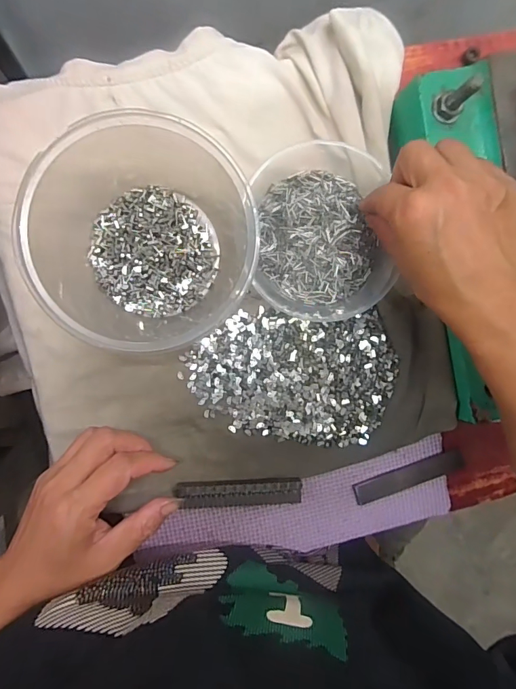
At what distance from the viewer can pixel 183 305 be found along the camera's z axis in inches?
13.39

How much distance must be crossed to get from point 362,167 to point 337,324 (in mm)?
123

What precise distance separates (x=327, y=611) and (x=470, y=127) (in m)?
0.348

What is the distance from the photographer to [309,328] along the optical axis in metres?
0.342

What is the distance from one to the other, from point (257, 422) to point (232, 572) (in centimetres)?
11.0

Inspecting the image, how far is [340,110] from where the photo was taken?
1.115 ft

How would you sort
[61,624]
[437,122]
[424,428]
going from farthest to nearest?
[424,428]
[437,122]
[61,624]

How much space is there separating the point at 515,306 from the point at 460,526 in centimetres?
113.9

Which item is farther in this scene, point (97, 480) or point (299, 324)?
point (299, 324)

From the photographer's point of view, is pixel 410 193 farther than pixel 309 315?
No

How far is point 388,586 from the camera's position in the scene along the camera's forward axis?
349mm

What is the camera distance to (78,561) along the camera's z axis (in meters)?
0.263

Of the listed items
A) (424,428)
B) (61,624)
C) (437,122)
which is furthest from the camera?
(424,428)

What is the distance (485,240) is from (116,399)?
270 mm

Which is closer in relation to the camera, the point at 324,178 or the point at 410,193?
the point at 410,193

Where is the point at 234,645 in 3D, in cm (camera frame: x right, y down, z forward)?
(-1.3, 16.5, 23.3)

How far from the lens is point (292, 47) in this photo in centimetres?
35.4

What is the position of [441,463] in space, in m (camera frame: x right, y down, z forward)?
(0.160, 0.104, 0.374)

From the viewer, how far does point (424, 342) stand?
340mm

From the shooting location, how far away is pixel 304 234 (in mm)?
320

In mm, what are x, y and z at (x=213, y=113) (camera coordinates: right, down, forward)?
(-35, -183, 343)

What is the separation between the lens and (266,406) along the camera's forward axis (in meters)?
0.341

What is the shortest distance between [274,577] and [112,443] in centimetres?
16.0
